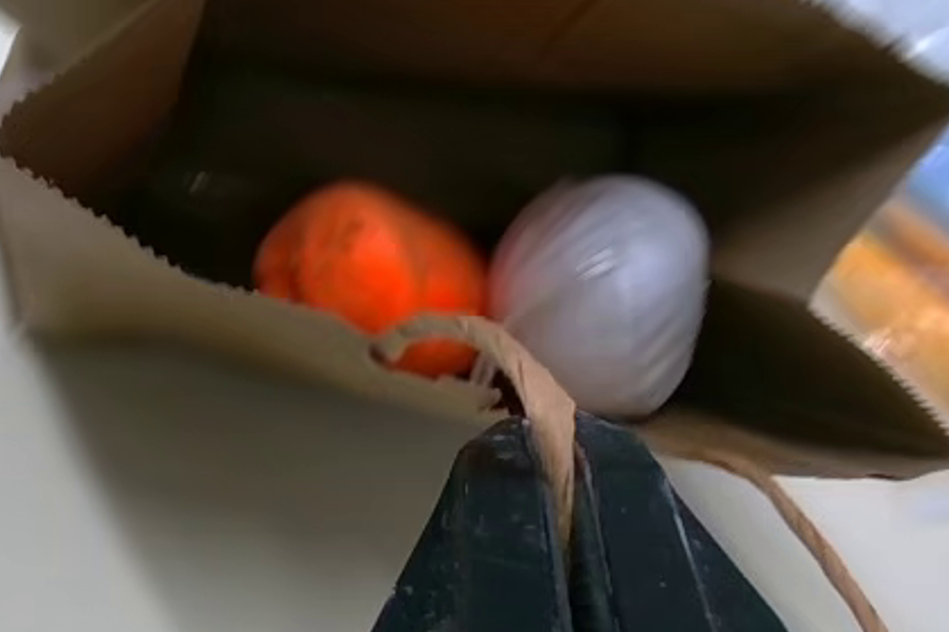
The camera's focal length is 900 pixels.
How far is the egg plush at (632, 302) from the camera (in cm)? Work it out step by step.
True span ≈ 5.4 cm
Endpoints: (533, 203), (689, 359)
Span in the image = √((689 − 533)² + (359 − 203)²) = 221 px
Distance = focal length × true span ÷ span in the image = 900 × 5.4 ÷ 221 = 22.0 cm
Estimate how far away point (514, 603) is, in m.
0.064
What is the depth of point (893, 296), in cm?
41.0
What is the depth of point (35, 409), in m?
0.231
